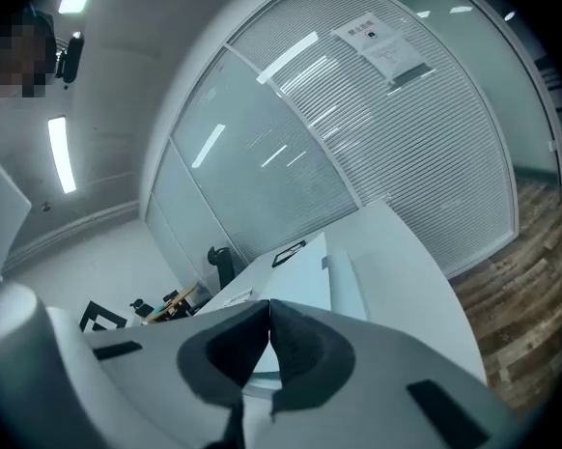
**Range to the point at [259, 221]?**
112.4 cm

**How far off is the point at [263, 263] from whoever took this picture?**
94.0 cm

**how far away is the point at [263, 263] from the point at [230, 96]**
125.7 cm

**Need the camera-distance difference: the point at [214, 202] minus the point at [182, 330].**
120.5 cm

**Are the camera and the point at [230, 96] separated by more than 210 cm?**
No

**Less than 200 cm between the lens and the point at [182, 152]?**
Yes

